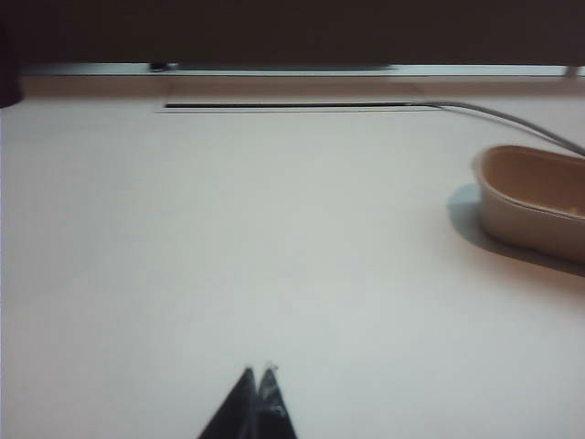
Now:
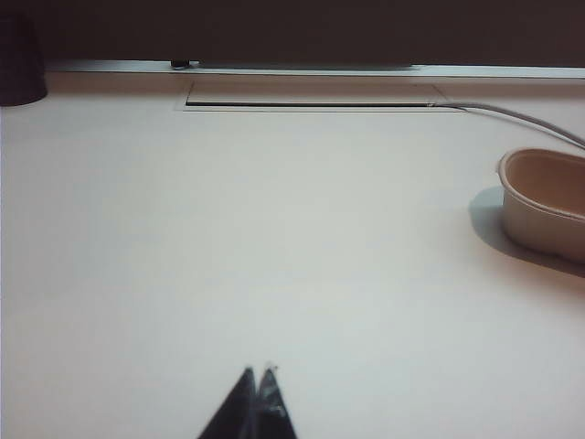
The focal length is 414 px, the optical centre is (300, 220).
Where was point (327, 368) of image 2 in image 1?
[311, 365]
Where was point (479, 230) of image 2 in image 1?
[457, 226]
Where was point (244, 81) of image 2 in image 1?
[224, 83]
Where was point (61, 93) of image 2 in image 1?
[37, 97]
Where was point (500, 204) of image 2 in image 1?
[477, 200]
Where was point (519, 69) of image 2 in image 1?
[494, 68]
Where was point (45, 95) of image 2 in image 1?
[20, 99]
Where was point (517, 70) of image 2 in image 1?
[493, 69]
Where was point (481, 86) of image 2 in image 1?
[457, 84]
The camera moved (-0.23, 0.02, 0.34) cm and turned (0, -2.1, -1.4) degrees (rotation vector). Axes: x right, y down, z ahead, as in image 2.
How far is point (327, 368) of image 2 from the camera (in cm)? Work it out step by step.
Same point in image 1: (311, 365)
Lens distortion: small
With the camera's turn undone = (311, 365) rotated by (0, 2.1, 1.4) degrees = (323, 366)
Disparity in x = 323 - 327 = -4 px, too small to triangulate
Depth ~ 23.7 cm
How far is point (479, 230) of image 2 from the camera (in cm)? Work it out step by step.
Same point in image 1: (457, 226)
Lens distortion: small
With the camera's turn undone = (457, 226) rotated by (0, 2.1, 1.4) degrees = (474, 230)
Disparity in x = 474 - 479 = -5 px, too small to triangulate
Depth ~ 34.8 cm
